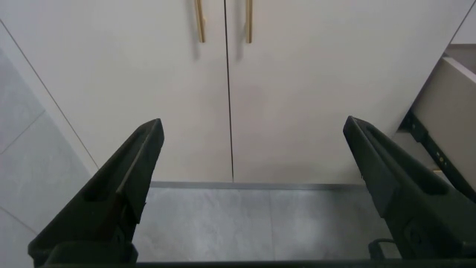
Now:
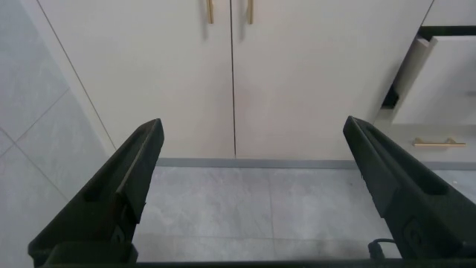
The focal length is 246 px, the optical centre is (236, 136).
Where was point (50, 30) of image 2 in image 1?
[16, 48]
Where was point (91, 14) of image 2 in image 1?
[62, 31]
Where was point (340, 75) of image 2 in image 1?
[352, 98]
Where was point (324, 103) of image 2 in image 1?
[333, 126]
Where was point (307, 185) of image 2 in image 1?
[312, 210]
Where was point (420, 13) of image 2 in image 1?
[450, 28]
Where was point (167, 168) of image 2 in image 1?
[159, 190]
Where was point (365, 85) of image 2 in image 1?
[380, 108]
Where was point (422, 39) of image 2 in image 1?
[449, 57]
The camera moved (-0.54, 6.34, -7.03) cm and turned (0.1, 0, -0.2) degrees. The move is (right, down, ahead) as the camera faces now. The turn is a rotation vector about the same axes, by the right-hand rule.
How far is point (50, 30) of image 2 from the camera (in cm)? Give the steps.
Same point in image 1: (16, 48)
Lens distortion: small
Corrected for the turn = (16, 48) rotated by (-0.1, 0, 0.2) degrees = (16, 48)
Parallax in x = 16 - 50 = -34 px
Pixels from centre = 16 - 236 = -220 px
Depth = (focal length * move right - pixels from centre * move ahead) / parallax = (246 * (-0.54) - (-220) * (-7.03)) / (-34) = (-132.84 - 1546.6) / (-34) = -1679.44 / (-34) = 49.4 cm
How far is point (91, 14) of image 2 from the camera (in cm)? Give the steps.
Same point in image 1: (62, 31)
Lens distortion: small
Corrected for the turn = (62, 31) rotated by (-0.1, 0, 0.2) degrees = (62, 31)
Parallax in x = 62 - 91 = -29 px
Pixels from centre = 62 - 236 = -174 px
Depth = (focal length * move right - pixels from centre * move ahead) / parallax = (246 * (-0.54) - (-174) * (-7.03)) / (-29) = (-132.84 - 1223.22) / (-29) = -1356.06 / (-29) = 46.8 cm
